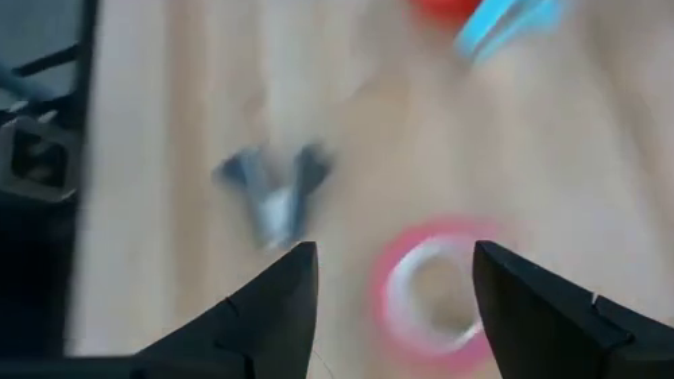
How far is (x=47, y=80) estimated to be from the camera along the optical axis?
34.8 cm

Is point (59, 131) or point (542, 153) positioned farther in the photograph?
point (59, 131)

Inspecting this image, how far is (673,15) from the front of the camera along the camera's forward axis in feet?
0.653

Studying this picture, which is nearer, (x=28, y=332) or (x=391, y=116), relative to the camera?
(x=391, y=116)

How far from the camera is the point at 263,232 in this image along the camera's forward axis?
23.2cm

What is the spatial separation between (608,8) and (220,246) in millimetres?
240

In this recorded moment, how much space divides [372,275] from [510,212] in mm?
72

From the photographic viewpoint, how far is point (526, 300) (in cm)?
7.7

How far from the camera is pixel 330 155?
244mm

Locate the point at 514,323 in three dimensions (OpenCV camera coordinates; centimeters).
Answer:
(3.4, 2.6, 8.2)

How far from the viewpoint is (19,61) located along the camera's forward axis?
1.218 feet

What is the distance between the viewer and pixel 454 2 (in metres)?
0.225

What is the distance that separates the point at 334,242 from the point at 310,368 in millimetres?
63

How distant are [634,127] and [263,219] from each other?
18.3cm

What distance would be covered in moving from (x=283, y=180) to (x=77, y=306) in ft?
0.497

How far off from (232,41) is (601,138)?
0.751 ft

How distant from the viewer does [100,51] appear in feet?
1.121

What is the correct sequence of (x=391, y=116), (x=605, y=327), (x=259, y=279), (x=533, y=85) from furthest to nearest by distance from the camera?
1. (x=391, y=116)
2. (x=533, y=85)
3. (x=259, y=279)
4. (x=605, y=327)

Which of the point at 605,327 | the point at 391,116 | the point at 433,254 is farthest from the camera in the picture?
the point at 391,116

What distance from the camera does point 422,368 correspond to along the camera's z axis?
0.195m

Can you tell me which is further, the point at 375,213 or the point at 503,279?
the point at 375,213

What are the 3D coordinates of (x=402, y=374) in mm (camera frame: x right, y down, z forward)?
(30, 84, 197)

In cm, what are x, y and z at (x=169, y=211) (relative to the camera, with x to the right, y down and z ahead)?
(-10.1, 1.3, 27.3)
